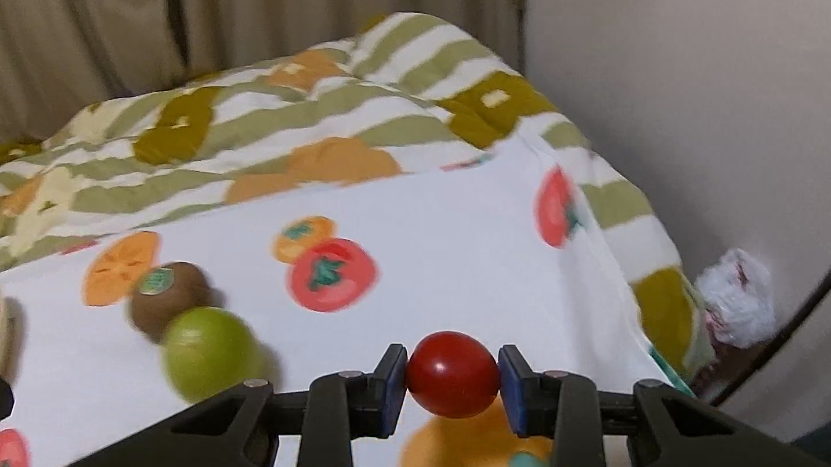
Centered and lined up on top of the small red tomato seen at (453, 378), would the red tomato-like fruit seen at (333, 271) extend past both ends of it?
Yes.
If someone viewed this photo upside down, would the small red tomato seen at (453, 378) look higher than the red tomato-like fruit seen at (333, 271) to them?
Yes.
